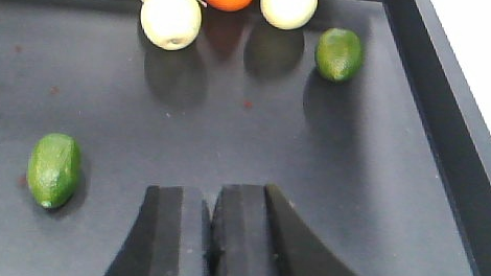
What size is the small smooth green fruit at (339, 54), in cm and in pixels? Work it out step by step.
Actual size ≈ 6.0 cm
Opposite edges: (316, 54), (363, 54)
Apparent size = 363 - 316 = 47 px
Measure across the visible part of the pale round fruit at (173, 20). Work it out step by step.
Actual size ≈ 7.9 cm
Opposite edges: (141, 20), (201, 20)
Apparent size = 201 - 141 = 60 px
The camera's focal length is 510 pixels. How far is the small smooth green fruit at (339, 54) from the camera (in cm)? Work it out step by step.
Distance from the camera = focal length * actual size / apparent size = 510 * 6.0 / 47 = 65.1 cm
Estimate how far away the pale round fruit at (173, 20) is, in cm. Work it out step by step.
Distance from the camera = focal length * actual size / apparent size = 510 * 7.9 / 60 = 67.2 cm
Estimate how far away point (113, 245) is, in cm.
50.3
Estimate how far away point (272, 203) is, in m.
0.107
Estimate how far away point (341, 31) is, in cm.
69.1
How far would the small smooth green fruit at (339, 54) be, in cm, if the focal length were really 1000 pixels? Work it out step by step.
Distance from the camera = focal length * actual size / apparent size = 1000 * 6.0 / 47 = 127.7 cm
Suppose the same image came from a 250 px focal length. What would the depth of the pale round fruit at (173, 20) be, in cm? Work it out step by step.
Distance from the camera = focal length * actual size / apparent size = 250 * 7.9 / 60 = 32.9 cm
